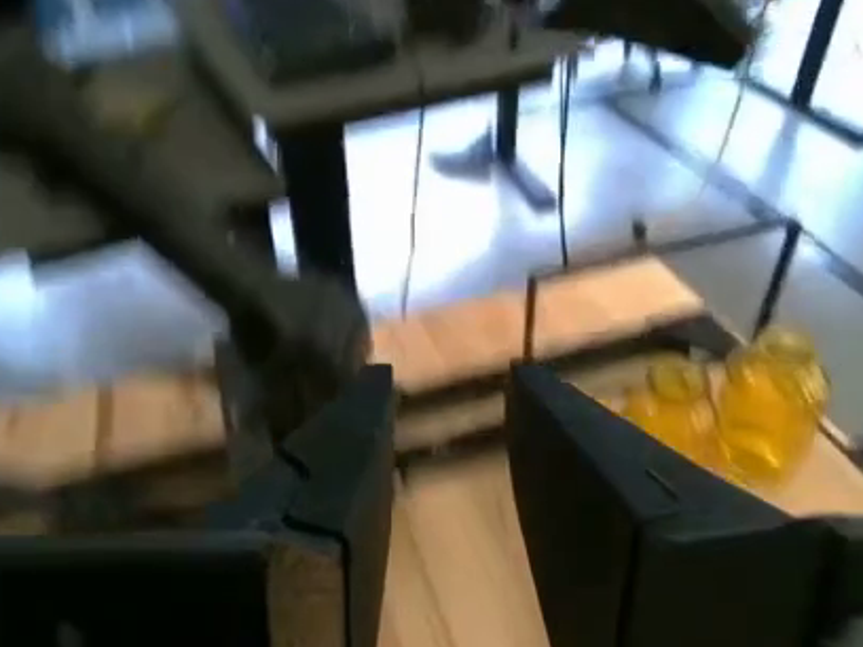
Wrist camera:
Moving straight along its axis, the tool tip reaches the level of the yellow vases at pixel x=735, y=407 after 29.5 cm.
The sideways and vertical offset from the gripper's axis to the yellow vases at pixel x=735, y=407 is 21.8 cm to the right and 18.6 cm down.
